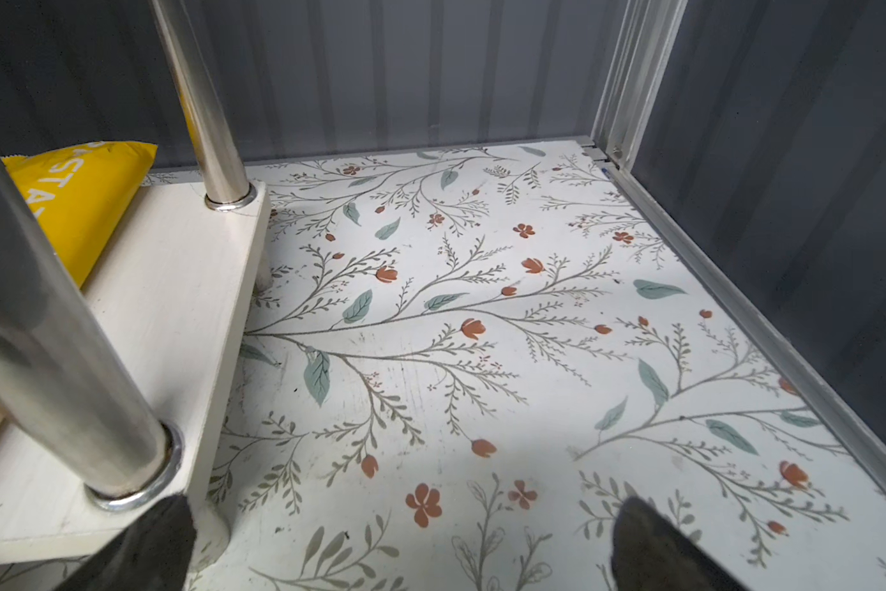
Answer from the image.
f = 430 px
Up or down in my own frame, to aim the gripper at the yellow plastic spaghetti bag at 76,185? up
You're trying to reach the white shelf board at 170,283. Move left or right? left
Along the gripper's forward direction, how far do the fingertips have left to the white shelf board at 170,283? 12.2 cm
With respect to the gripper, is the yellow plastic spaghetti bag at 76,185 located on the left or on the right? left
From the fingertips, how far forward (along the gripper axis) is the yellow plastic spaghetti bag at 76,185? 15.5 cm
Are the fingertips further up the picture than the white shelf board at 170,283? no
